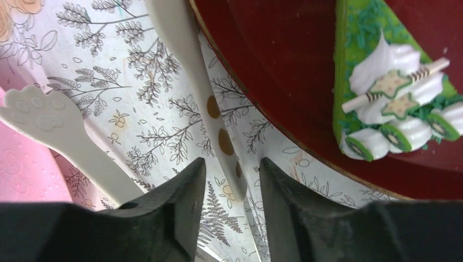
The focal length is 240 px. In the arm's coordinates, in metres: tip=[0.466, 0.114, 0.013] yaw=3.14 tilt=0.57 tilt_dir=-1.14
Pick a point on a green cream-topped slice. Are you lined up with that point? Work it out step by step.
Green cream-topped slice: at (382, 93)
Where the gripper would land: (235, 157)
Gap right in the picture ≈ 0.066 m
Gap up in the picture ≈ 0.054 m
Picture right, in the arm's axes = (cos(yaw), sin(yaw)) = (cos(3.14), sin(3.14)) = (-1.000, 0.002)
Picture up, in the arm's axes = (-sin(yaw), cos(yaw)) = (-0.002, -1.000)
Move = gap right × picture right + gap up × picture up = 0.066 × (-1.000, 0.002) + 0.054 × (-0.002, -1.000) = (-0.066, -0.054) m
Goal = tip + move = (0.466, 0.114) + (-0.066, -0.054) = (0.400, 0.060) m
Distance to move = √((-0.066)² + (-0.054)²) = 0.085 m
Lined up (within 0.02 m)? 0.085 ≥ 0.02, so no
